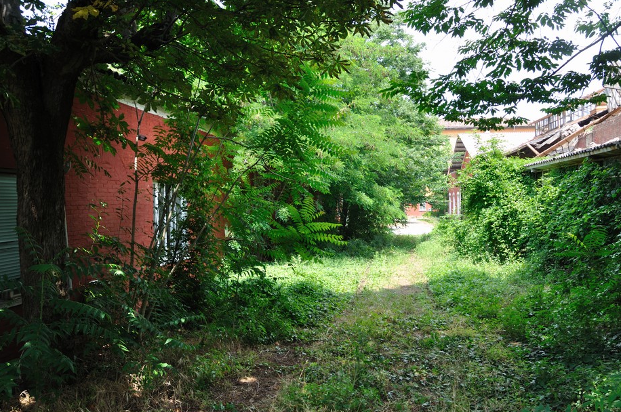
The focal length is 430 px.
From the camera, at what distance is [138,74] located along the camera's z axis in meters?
4.62

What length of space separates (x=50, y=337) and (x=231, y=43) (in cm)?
305

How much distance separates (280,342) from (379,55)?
11579 mm

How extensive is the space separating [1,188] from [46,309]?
6.65ft

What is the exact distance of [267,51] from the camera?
4.58m

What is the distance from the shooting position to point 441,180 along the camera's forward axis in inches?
1024

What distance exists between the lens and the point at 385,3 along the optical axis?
12.2 ft

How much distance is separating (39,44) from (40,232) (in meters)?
1.77

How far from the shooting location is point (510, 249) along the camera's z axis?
12.4 metres

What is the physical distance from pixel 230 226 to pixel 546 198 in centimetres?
899

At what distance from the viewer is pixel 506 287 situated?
9058 millimetres

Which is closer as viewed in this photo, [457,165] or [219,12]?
[219,12]

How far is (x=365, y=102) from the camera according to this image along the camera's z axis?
12552mm

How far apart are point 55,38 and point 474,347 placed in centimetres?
604

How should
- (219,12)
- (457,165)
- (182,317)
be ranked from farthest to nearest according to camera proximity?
(457,165) > (182,317) > (219,12)

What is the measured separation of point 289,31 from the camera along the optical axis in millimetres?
3981

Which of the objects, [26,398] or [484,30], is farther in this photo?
[484,30]

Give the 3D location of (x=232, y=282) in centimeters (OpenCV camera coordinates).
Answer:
(-128, 126, 701)

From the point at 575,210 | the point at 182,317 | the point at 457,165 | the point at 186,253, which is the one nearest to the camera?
the point at 182,317

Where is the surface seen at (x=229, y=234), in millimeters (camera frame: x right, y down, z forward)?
(-1227, 437, 6460)

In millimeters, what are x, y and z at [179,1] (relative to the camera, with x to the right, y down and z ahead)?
(-1087, -1700, 3543)

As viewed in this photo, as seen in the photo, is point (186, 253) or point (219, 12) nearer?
point (219, 12)

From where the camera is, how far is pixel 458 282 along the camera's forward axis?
33.1ft
